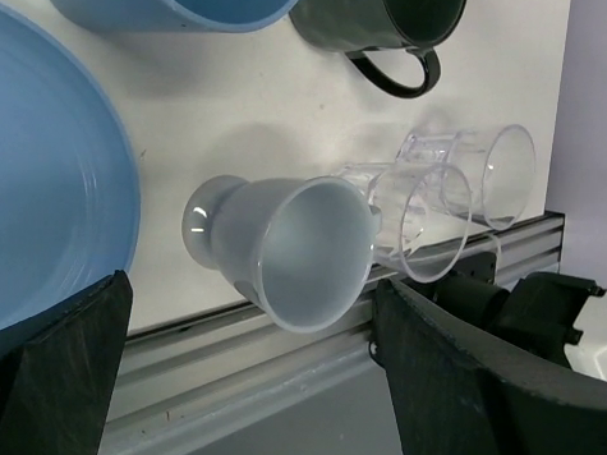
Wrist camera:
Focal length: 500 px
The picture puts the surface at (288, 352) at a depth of 15.9 inches.
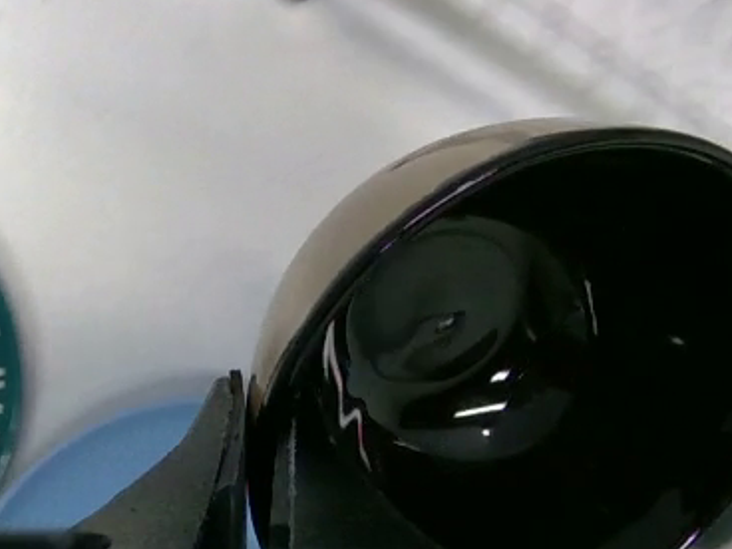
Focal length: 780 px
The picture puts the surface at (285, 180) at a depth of 15.3 inches.
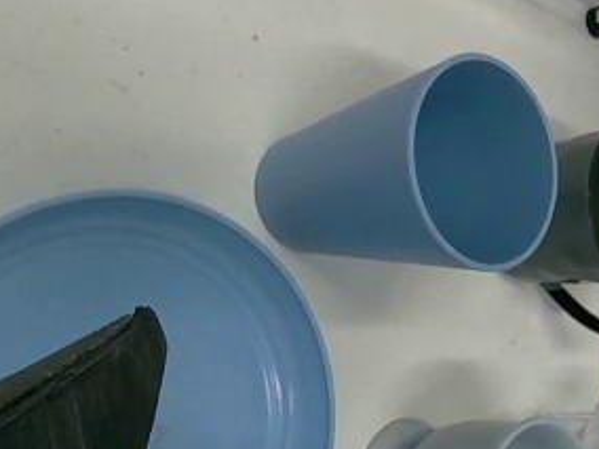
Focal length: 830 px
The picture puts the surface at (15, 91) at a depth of 13.8 inches.
